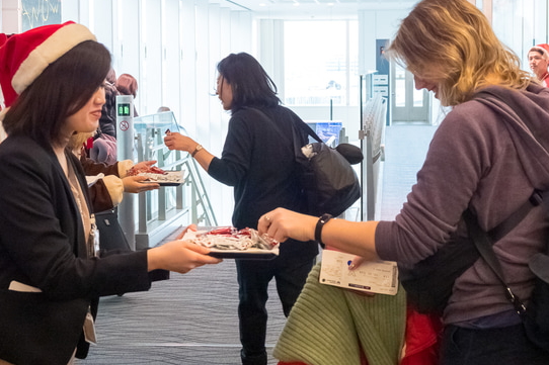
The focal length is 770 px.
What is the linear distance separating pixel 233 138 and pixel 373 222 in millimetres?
1760

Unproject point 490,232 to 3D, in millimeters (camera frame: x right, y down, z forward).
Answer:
(446, 102, 1592)

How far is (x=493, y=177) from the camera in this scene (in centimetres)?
155

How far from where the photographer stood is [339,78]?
2088 centimetres

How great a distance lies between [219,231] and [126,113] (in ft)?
14.8

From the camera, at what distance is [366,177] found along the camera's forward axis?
518cm

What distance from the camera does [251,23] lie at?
20.2 metres

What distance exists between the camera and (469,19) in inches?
65.1

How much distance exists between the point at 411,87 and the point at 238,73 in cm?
1791

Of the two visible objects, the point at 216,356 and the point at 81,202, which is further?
the point at 216,356

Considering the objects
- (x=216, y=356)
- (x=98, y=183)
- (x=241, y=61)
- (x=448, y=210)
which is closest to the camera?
(x=448, y=210)

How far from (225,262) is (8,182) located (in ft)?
19.4

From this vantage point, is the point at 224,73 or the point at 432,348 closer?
the point at 432,348

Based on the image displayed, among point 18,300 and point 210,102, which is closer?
point 18,300

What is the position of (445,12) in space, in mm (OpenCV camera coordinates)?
(368, -367, 1656)

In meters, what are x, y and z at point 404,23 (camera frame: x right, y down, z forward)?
(0.29, -0.35, 1.70)

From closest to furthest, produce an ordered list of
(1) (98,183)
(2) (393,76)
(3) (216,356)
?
(1) (98,183)
(3) (216,356)
(2) (393,76)

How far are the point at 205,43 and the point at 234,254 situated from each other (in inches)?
589

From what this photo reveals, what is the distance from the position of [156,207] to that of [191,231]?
6913mm

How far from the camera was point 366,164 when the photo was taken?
512 centimetres

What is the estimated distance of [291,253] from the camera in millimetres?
3443

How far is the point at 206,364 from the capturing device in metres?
4.37

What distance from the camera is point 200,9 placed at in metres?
16.2
